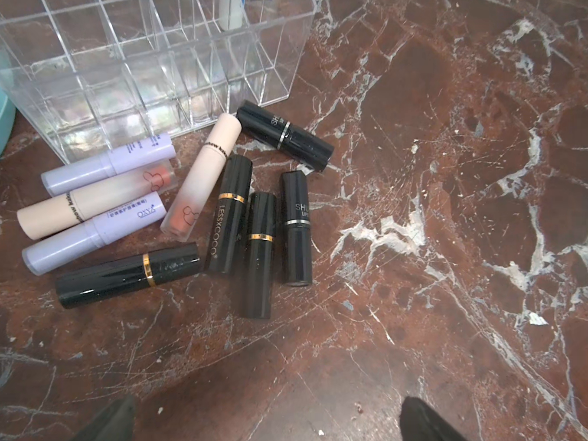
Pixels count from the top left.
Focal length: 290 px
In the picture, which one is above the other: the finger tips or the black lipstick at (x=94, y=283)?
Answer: the black lipstick at (x=94, y=283)
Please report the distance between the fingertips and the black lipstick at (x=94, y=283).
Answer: approx 12.3 centimeters
